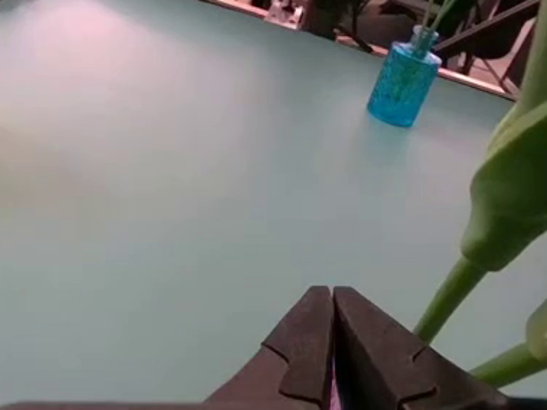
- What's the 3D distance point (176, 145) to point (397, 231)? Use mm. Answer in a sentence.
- The segment joining point (176, 145) and point (397, 231) has a length of 199mm.
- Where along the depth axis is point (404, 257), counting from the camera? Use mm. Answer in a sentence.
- Looking through the camera, point (404, 257) is about 354mm away.
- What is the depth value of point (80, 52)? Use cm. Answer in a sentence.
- Measured from the camera, point (80, 52) is 50cm away.
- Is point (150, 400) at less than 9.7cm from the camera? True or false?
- False.
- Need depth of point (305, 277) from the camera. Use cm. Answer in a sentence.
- The depth of point (305, 277) is 31cm.
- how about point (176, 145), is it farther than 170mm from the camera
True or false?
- True.
